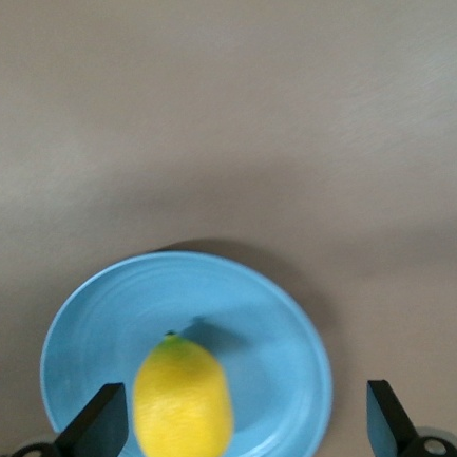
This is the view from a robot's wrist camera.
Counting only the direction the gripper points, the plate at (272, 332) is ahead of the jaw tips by 116 millimeters.
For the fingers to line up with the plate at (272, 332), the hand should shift 11 millimeters to the right.
